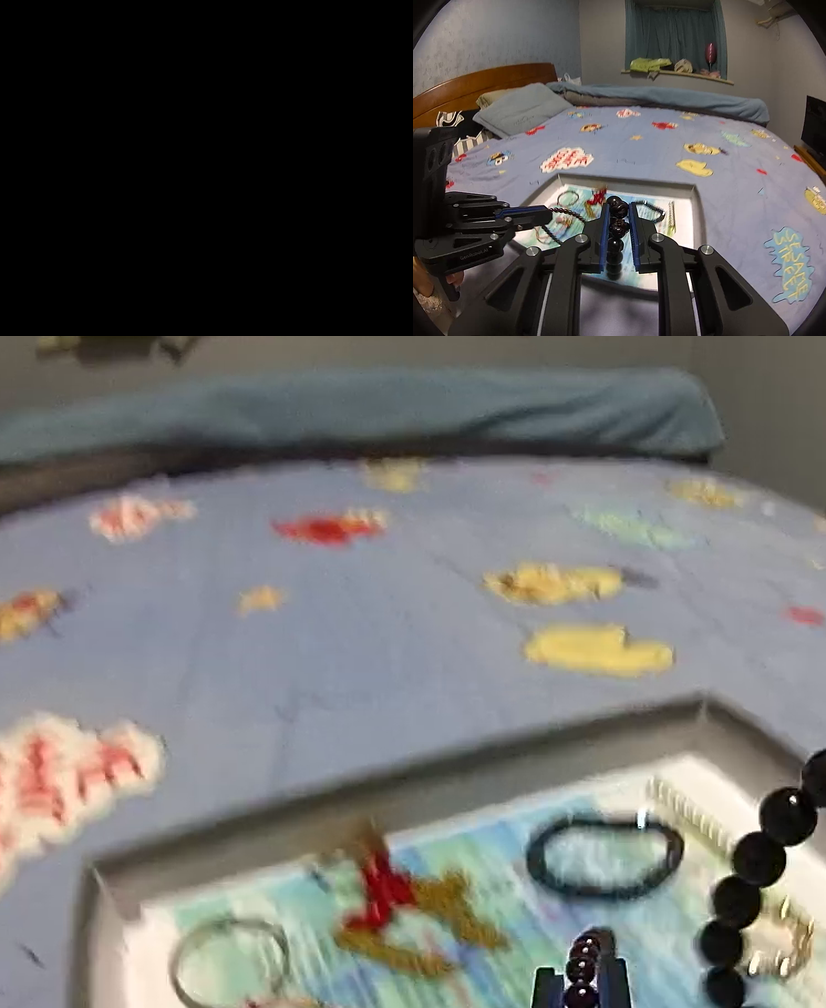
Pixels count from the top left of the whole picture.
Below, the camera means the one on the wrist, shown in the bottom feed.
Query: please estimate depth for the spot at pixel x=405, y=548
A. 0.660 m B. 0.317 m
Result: A.
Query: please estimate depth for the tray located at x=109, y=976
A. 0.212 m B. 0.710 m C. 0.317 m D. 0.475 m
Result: A.
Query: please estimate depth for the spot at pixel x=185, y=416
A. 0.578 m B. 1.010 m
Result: B.
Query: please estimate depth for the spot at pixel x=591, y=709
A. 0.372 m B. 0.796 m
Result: A.
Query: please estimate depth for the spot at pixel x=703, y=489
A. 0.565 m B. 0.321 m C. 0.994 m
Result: C.
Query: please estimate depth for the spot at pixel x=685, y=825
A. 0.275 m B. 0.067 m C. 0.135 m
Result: A.
